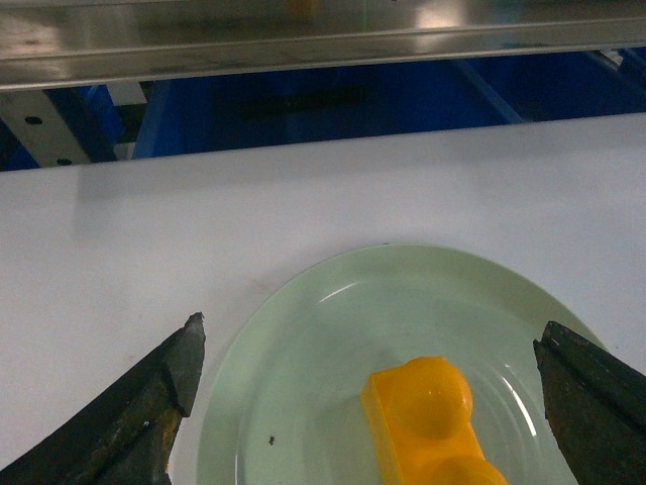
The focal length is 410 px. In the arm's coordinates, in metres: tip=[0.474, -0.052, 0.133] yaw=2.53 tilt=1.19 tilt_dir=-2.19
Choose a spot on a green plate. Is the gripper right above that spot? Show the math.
Green plate: pixel (302, 384)
Going straight down, the gripper lands at: (352, 436)
Gap right in the picture ≈ -0.022 m
Gap up in the picture ≈ 0.021 m
Picture right, in the arm's axes = (cos(yaw), sin(yaw)) = (cos(2.53), sin(2.53)) = (-0.819, 0.574)
Picture up, in the arm's axes = (-sin(yaw), cos(yaw)) = (-0.574, -0.819)
Move = gap right × picture right + gap up × picture up = -0.022 × (-0.819, 0.574) + 0.021 × (-0.574, -0.819) = (0.006, -0.030) m
Target = tip + move = (0.474, -0.052) + (0.006, -0.030) = (0.480, -0.082) m
Length of the move = √(0.006² + (-0.030)²) = 0.031 m
Lined up (within 0.02 m)? 0.031 ≥ 0.02, so no
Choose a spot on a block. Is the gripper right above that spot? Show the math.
Block: pixel (430, 418)
Going straight down, the gripper lands at: (352, 436)
Gap right in the picture ≈ 0.022 m
Gap up in the picture ≈ -0.008 m (measured parallel to the ground, though from here the point appears above the landing spot)
Picture right, in the arm's axes = (cos(yaw), sin(yaw)) = (cos(2.53), sin(2.53)) = (-0.819, 0.574)
Picture up, in the arm's axes = (-sin(yaw), cos(yaw)) = (-0.574, -0.819)
Move = gap right × picture right + gap up × picture up = 0.022 × (-0.819, 0.574) + (-0.008) × (-0.574, -0.819) = (-0.013, 0.019) m
Target = tip + move = (0.474, -0.052) + (-0.013, 0.019) = (0.461, -0.033) m
Length of the move = √((-0.013)² + 0.019²) = 0.023 m
Lined up (within 0.02 m)? 0.023 ≥ 0.02, so no
